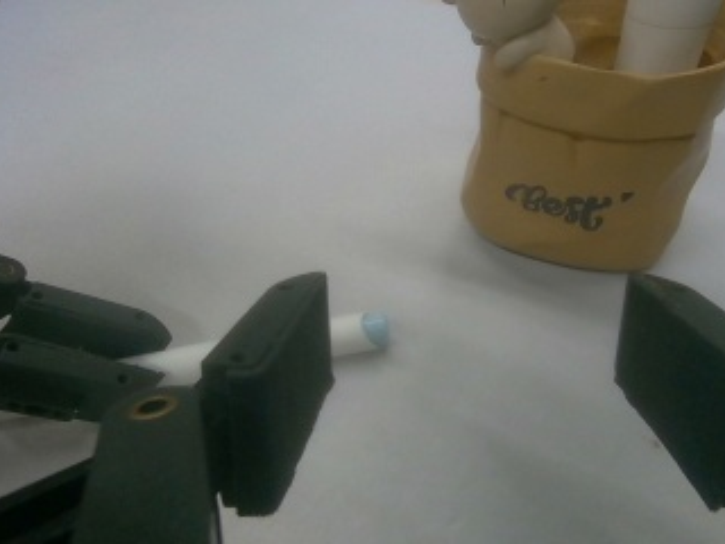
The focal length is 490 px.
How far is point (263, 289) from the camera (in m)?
0.19
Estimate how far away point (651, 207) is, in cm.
15.3
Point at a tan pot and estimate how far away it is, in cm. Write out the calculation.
Pixel: (587, 159)
Edge pixels: (482, 111), (709, 140)
Size in the image = sqrt((709 - 482)**2 + (140 - 111)**2) = 229 px
Physical size ~ 6.8 cm
Distance = focal length * physical size / size in the image = 490 * 6.8 / 229 = 14.6 cm
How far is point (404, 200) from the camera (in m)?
0.22
